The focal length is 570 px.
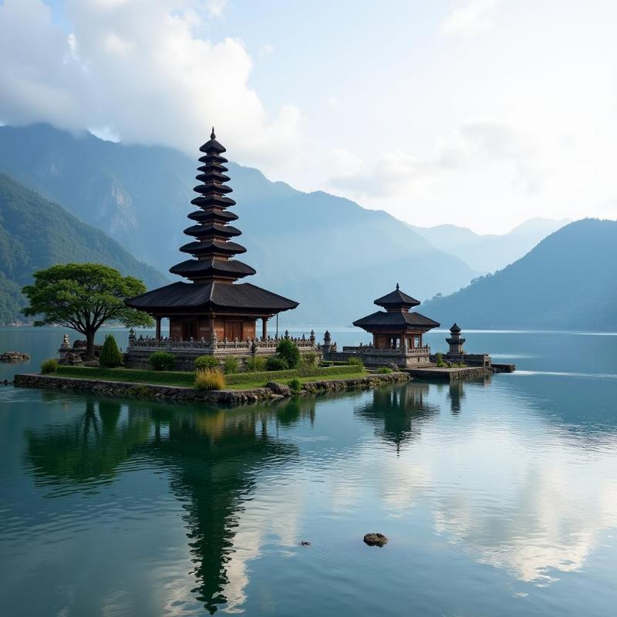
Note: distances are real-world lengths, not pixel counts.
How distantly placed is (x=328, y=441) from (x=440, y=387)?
33147 millimetres

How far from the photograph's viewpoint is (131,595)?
13.7 meters

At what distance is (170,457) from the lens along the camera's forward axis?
88.4 ft

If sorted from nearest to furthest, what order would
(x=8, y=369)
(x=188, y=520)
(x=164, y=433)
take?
1. (x=188, y=520)
2. (x=164, y=433)
3. (x=8, y=369)

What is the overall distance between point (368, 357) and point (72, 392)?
129ft

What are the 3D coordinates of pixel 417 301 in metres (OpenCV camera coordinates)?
(15.33, -0.92, 79.56)

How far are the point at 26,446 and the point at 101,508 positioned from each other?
39.5 feet

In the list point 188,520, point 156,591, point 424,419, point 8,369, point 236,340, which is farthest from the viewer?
point 8,369

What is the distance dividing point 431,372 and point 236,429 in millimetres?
41242

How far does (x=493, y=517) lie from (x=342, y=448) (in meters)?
11.1

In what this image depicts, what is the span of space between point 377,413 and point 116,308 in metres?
34.6

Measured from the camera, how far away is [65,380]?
53.2 metres

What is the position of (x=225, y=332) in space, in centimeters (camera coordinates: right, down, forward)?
(-842, 247, 5750)

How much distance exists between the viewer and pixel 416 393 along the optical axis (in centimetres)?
5478

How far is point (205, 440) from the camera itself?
30422 millimetres

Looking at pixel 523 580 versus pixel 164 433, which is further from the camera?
pixel 164 433

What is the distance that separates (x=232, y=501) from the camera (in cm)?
2052

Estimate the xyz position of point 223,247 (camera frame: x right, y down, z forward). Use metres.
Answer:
(-9.40, -6.76, 62.47)

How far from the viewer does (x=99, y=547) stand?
16.4 m

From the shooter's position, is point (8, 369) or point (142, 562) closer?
point (142, 562)

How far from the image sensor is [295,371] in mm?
54219

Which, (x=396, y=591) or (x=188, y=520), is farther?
(x=188, y=520)

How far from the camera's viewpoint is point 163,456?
27266 mm
